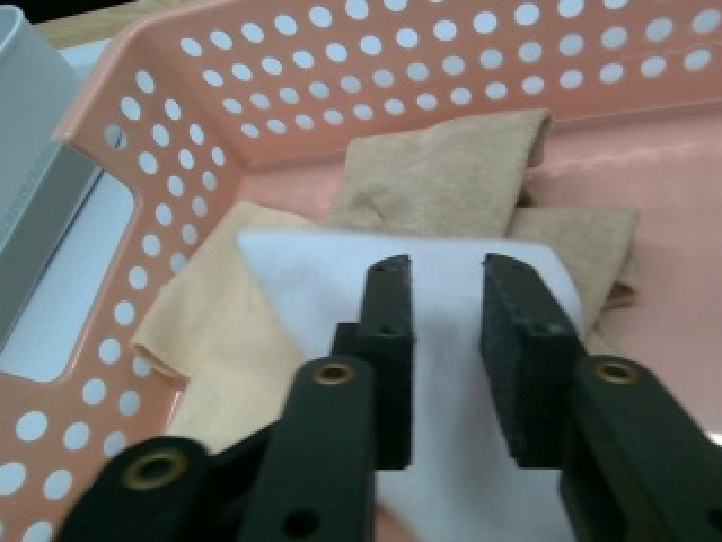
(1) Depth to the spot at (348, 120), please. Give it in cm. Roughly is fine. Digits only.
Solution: 23
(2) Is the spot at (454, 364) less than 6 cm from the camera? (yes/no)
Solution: no
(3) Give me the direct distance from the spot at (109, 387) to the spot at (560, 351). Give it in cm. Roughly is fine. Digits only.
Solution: 17
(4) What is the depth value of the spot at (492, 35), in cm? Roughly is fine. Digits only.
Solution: 18
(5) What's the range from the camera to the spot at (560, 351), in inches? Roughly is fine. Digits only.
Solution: 3
